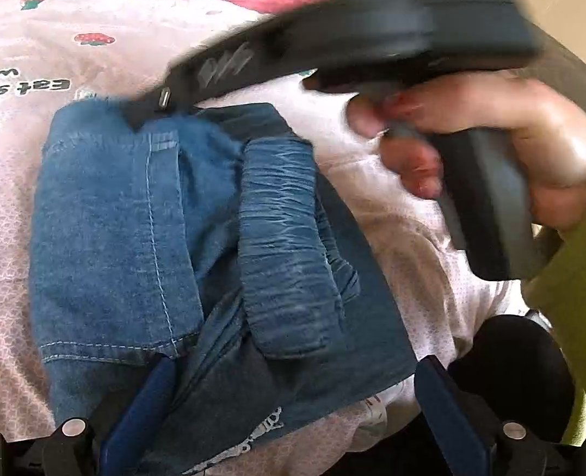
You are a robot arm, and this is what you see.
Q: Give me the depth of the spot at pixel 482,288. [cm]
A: 29.4 cm
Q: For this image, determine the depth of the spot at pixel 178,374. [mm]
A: 102 mm
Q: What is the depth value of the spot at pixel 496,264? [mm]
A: 134 mm
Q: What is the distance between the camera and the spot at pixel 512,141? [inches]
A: 4.2 in
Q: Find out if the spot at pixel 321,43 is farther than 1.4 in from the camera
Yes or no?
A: yes
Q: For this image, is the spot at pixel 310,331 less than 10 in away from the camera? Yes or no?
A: yes
